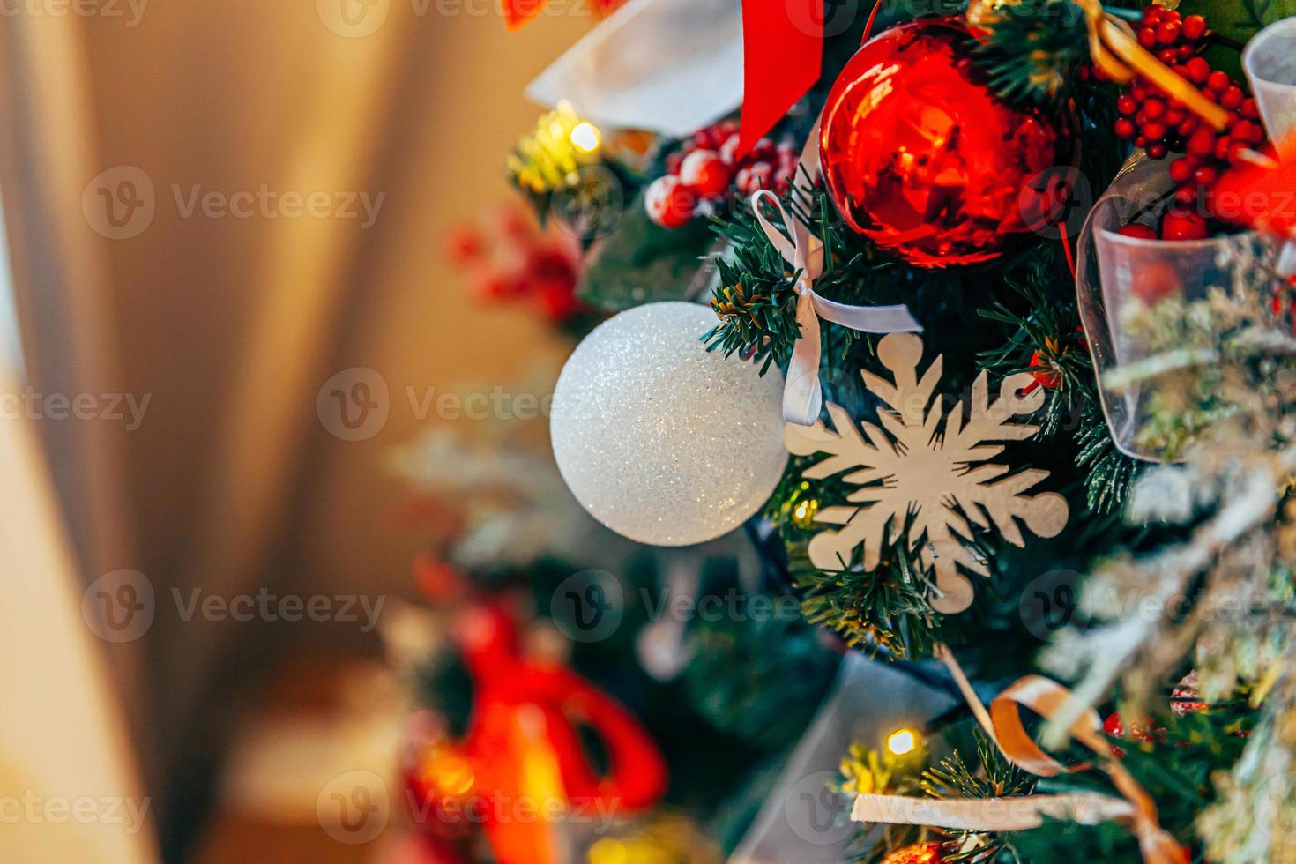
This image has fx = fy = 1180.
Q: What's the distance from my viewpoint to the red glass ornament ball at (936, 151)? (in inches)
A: 13.7 inches
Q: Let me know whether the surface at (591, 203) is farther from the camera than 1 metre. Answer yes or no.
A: no
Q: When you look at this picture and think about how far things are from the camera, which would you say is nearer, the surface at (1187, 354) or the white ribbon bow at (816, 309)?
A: the surface at (1187, 354)
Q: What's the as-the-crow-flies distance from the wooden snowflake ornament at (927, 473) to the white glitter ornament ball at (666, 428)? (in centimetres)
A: 8.9 centimetres
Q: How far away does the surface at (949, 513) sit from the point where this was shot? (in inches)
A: 15.7 inches
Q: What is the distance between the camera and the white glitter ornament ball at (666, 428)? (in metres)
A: 0.387 metres
